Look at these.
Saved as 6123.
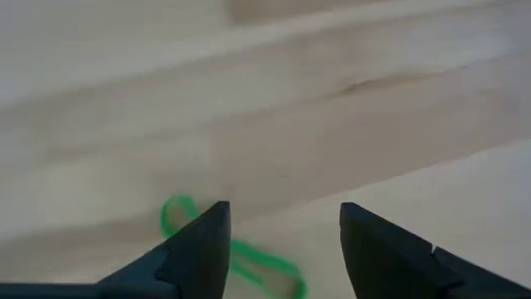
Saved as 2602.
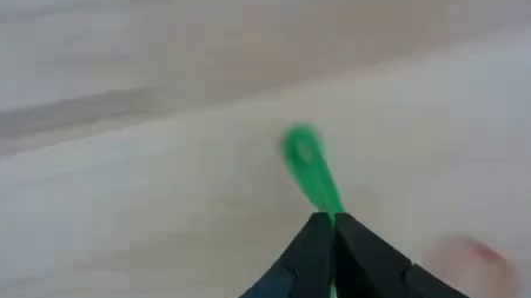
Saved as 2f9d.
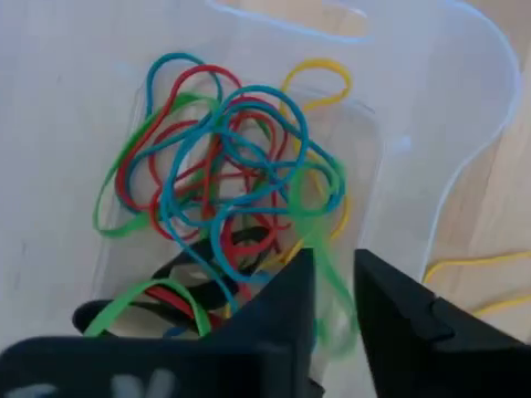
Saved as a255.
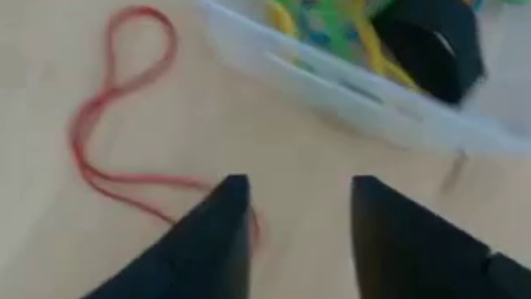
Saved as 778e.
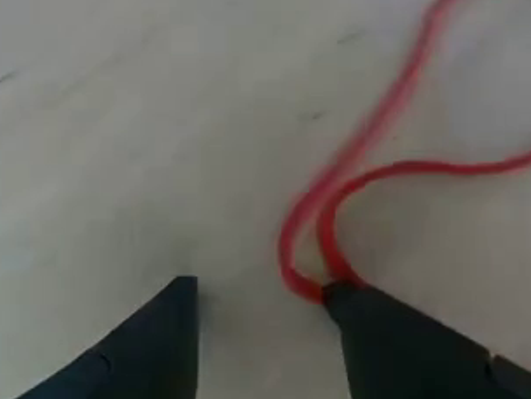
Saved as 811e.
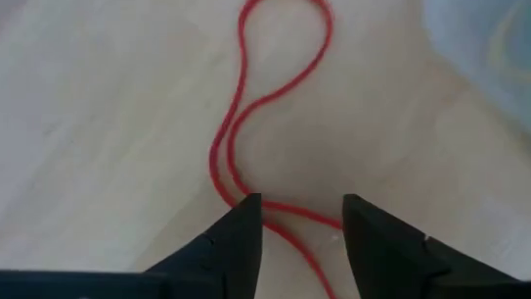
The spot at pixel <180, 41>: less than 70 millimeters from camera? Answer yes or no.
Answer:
no
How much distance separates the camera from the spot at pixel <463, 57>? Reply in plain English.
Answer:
Close to 111 millimeters.
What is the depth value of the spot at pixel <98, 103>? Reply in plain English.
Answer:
I'd say 115 millimeters.
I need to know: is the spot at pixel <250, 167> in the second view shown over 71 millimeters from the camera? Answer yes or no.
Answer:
yes
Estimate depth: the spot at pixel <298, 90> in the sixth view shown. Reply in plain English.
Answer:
Roughly 113 millimeters from the viewpoint.
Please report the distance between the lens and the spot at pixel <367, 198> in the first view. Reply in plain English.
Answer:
167 millimeters or so.
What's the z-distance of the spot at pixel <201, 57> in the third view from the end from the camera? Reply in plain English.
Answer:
It's 239 millimeters away.
